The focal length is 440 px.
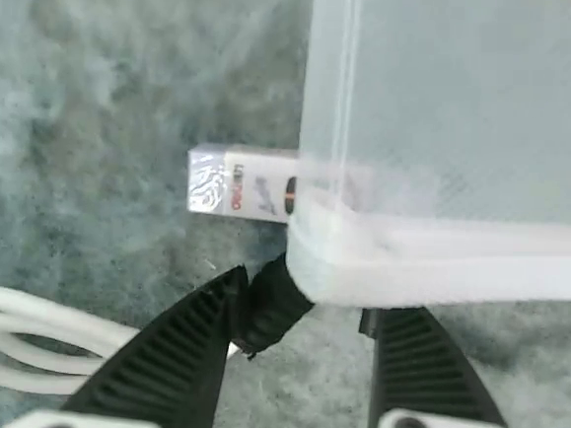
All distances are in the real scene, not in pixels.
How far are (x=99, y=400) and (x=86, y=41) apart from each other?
0.086 metres

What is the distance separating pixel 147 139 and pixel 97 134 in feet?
0.046

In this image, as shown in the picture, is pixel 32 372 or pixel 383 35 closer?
pixel 383 35

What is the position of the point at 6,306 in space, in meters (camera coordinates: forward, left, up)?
(0.130, 0.081, -0.027)

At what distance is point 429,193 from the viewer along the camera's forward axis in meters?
0.122

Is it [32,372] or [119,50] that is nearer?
[119,50]

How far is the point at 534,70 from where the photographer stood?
109 mm

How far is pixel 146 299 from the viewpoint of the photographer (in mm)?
139

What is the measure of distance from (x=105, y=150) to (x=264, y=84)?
48 millimetres

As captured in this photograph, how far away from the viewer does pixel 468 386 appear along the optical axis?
0.088 meters

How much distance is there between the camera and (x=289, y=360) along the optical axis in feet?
0.464

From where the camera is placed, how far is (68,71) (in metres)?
0.117

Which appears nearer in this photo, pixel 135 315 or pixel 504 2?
pixel 504 2

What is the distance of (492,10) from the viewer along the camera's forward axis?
105 millimetres

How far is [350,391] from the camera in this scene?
5.68 inches

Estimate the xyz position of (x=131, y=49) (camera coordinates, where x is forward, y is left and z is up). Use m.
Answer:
(0.114, 0.039, 0.042)

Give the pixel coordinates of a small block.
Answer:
(238, 188)

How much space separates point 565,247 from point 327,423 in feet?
0.301
